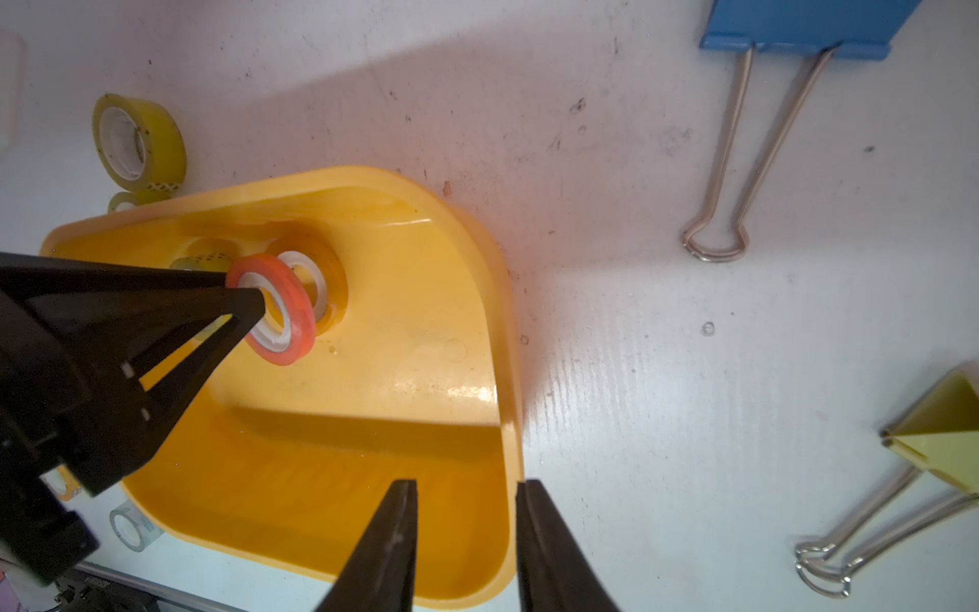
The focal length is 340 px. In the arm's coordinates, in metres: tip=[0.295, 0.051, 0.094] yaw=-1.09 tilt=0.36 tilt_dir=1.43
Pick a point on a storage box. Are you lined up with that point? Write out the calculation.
Storage box: at (371, 402)
Spot straight below the gripper: (497, 450)
Offset right in the image ≈ -0.095 m
Offset up in the image ≈ -0.034 m (measured in the arm's xy plane; from this camera angle, the point appears above the landing spot)
Image right, in the arm's axes = (cos(yaw), sin(yaw)) = (cos(-1.09), sin(-1.09)) = (0.462, -0.887)
Image up, in the arm's axes = (-sin(yaw), cos(yaw)) = (0.887, 0.462)
Move = offset right · image right + offset up · image up = -0.095 · (0.462, -0.887) + (-0.034) · (0.887, 0.462) = (-0.074, 0.069) m
Target = tip + move = (0.295, 0.051) + (-0.074, 0.069) = (0.221, 0.120) m
Distance to move = √((-0.074)² + 0.069²) = 0.101 m
Lined up (within 0.02 m)? 0.101 ≥ 0.02, so no
